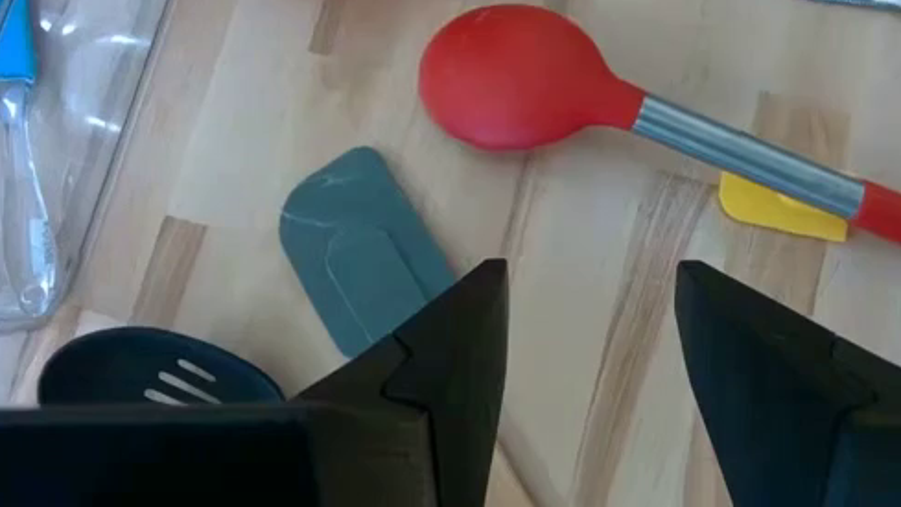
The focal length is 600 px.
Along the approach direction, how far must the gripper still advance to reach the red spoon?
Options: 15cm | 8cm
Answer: 15cm
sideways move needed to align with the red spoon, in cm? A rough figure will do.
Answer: left by 2cm
